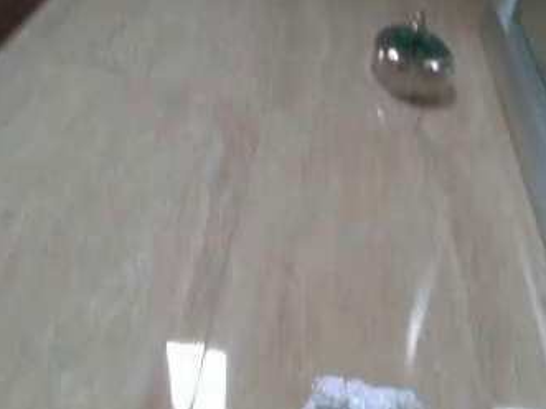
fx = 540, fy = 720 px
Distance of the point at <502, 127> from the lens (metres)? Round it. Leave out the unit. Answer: 0.56
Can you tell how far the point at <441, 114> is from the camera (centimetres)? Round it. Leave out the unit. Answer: 57
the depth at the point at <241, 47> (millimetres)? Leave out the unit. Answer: 613
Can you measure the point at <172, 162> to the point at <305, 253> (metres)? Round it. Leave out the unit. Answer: 0.13
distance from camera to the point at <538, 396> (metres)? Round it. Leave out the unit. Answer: 0.33
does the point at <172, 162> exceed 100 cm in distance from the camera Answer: No
